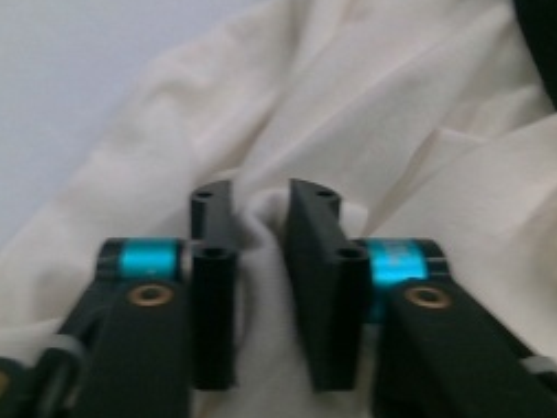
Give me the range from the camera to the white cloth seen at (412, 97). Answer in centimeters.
About 15.8 cm from the camera.

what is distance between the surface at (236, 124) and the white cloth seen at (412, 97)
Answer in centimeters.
5.8 cm

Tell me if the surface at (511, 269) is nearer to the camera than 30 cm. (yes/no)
Yes

